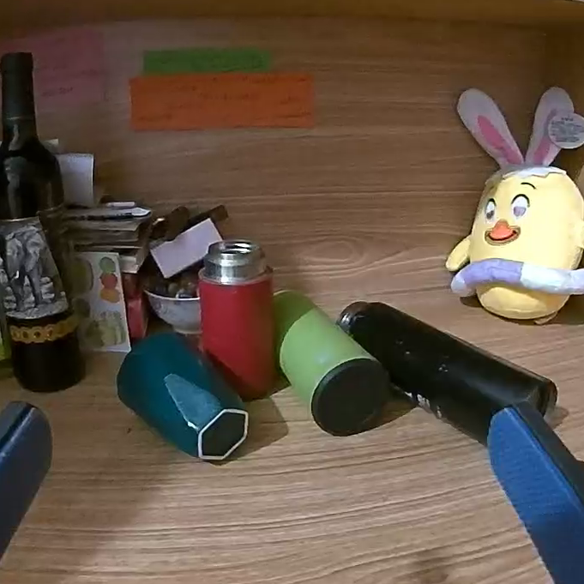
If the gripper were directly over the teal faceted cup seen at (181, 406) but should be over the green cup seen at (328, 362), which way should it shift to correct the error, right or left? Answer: right
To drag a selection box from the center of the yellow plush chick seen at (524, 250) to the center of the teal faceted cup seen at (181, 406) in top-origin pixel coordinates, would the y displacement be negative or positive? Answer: positive
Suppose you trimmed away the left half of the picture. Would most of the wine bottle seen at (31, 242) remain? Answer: no
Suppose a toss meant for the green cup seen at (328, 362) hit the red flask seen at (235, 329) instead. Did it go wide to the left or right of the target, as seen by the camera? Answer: left
